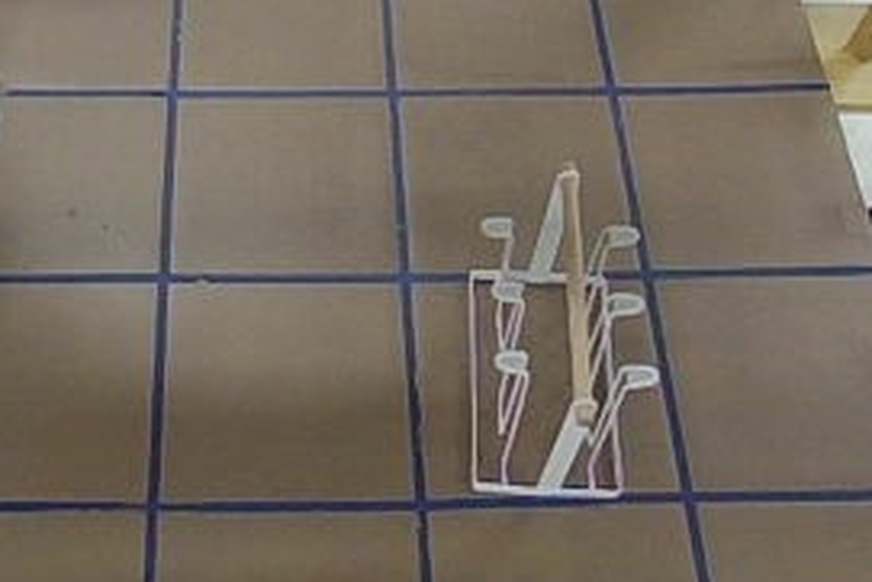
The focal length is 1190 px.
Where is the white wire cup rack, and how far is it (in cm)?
(548, 387), 111.4 cm
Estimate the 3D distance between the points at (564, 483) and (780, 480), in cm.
19.5
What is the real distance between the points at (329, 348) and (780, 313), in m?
0.439
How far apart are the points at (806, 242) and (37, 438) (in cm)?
78.1
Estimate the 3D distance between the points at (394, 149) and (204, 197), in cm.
21.0
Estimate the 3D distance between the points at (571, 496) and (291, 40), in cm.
60.6
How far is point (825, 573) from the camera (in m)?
1.027
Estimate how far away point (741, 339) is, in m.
1.141
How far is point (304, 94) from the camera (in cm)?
129.4
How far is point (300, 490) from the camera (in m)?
1.069
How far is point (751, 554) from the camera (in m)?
1.033
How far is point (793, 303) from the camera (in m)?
1.156
